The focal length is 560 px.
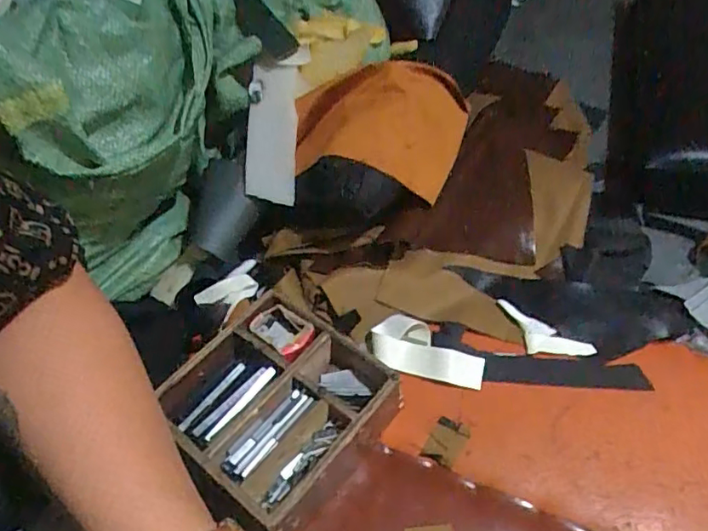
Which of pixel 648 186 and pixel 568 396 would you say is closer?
pixel 568 396

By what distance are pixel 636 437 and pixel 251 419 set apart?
1.496 feet

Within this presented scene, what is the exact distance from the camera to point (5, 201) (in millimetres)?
280

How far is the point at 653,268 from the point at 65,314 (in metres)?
0.778

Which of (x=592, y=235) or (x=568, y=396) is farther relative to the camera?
(x=592, y=235)

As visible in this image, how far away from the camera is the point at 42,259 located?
29.0 centimetres

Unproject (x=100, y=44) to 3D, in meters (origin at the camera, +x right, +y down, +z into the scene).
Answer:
(-0.260, -0.227, 0.571)

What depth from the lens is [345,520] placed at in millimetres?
626

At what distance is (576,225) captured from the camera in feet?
3.035

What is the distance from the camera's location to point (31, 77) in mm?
521

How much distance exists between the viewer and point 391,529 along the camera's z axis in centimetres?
61.8

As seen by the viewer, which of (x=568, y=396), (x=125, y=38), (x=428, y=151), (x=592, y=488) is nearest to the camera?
(x=125, y=38)

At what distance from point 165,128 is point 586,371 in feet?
1.977

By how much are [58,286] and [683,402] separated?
710mm

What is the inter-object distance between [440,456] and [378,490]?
0.086m

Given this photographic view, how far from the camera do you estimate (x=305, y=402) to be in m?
0.648

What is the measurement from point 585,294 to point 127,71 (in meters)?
0.651

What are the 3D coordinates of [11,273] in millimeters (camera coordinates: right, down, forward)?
(-170, 4, 275)

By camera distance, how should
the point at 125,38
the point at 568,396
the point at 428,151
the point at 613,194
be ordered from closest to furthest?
the point at 125,38 → the point at 568,396 → the point at 428,151 → the point at 613,194

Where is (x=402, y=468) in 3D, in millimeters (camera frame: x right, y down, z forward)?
(57, 241, 662)

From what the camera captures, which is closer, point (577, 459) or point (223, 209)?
point (577, 459)

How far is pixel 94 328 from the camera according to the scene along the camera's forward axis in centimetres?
32.2

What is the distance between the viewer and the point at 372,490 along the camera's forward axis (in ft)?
2.105
